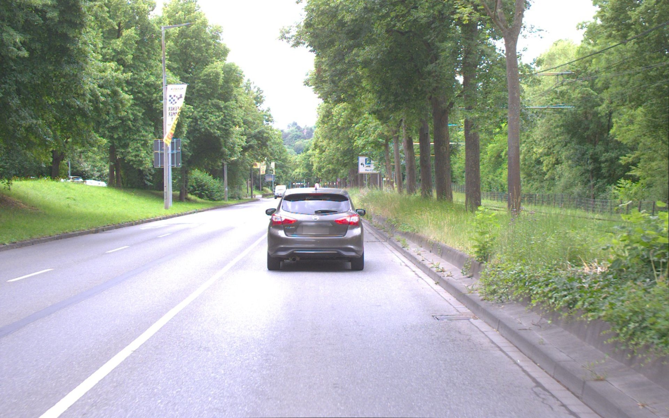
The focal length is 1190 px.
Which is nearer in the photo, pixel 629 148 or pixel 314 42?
pixel 314 42

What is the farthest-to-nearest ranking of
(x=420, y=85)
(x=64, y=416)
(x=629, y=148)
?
(x=629, y=148)
(x=420, y=85)
(x=64, y=416)

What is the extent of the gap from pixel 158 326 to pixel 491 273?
5541 millimetres

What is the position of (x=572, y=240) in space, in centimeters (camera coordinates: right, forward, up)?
(278, 1381, -41)

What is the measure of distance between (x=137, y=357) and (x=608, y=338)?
13.4 feet

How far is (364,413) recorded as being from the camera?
798 centimetres

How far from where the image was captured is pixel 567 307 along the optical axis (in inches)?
436

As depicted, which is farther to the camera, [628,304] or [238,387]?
[628,304]

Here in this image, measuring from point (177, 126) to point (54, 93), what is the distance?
3356 cm

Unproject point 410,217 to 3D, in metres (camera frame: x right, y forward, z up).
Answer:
(2.39, 36.36, -0.38)

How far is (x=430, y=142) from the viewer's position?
51362 mm

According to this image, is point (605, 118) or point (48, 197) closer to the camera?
point (48, 197)

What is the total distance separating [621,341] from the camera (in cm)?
910

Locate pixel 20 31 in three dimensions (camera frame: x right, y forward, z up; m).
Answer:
(-8.40, 32.15, 4.65)

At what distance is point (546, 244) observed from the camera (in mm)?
14237

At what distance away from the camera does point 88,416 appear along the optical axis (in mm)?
7787

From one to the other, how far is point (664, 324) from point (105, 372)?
4.37 m

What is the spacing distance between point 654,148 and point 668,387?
64.8 metres

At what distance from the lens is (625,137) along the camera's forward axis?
256ft

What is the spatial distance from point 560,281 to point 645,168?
61.5 m

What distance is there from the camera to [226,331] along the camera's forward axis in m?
12.6

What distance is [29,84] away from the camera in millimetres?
34804

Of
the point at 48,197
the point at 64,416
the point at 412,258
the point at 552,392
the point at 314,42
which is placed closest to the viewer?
the point at 64,416
